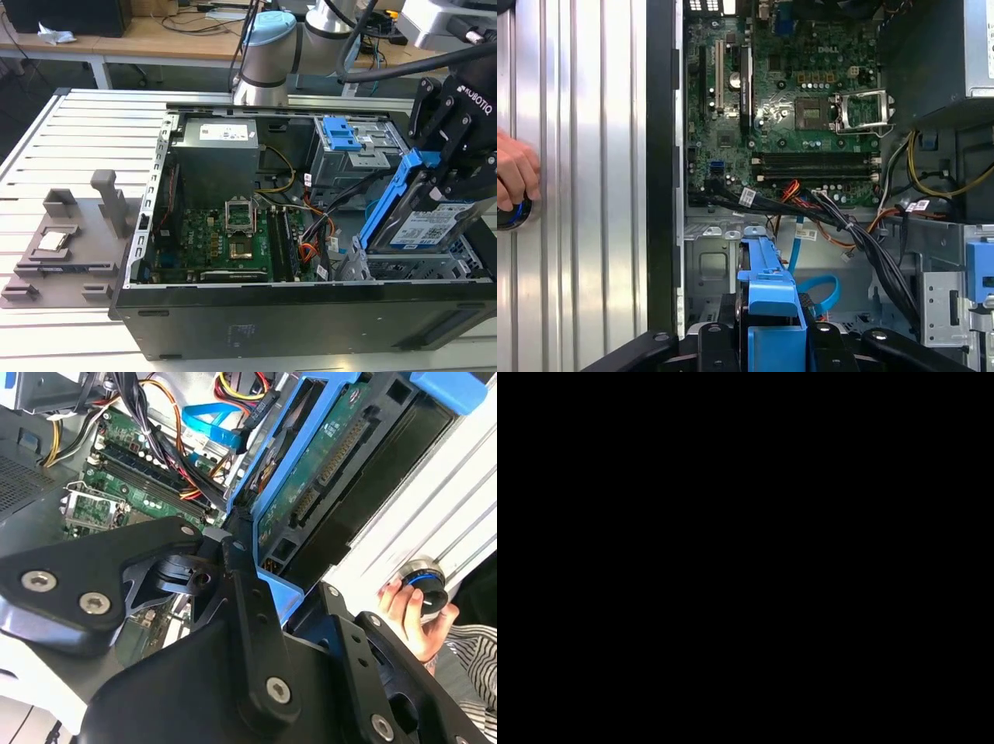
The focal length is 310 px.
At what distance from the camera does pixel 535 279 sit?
401 millimetres

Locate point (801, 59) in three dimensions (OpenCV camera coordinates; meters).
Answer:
(0.075, -0.168, 0.395)

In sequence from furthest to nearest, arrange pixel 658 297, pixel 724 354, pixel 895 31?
pixel 895 31
pixel 658 297
pixel 724 354

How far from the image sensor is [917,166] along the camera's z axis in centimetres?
40.4

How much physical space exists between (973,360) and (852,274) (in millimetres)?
165

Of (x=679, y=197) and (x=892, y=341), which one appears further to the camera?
(x=679, y=197)

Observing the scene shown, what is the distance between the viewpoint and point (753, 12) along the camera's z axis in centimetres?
37.3

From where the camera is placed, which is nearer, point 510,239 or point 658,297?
point 658,297

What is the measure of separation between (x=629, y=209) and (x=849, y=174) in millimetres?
287

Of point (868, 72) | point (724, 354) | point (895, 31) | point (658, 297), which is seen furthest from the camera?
point (868, 72)

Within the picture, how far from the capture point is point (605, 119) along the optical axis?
40.6cm

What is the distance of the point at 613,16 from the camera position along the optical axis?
40.9cm

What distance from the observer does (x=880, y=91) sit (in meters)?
0.372

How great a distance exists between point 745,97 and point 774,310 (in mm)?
253

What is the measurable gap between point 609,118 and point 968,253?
41.8 cm

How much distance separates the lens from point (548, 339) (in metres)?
0.400

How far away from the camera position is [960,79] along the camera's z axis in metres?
0.260

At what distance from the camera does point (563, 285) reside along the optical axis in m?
0.402

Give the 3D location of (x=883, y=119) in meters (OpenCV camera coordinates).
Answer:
(0.170, -0.085, 0.370)

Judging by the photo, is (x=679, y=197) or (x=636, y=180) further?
(x=636, y=180)

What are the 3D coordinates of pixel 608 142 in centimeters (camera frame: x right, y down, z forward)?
(-17.9, -6.2, 40.5)

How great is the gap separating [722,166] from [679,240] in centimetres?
16.5

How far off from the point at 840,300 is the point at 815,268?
0.179 ft
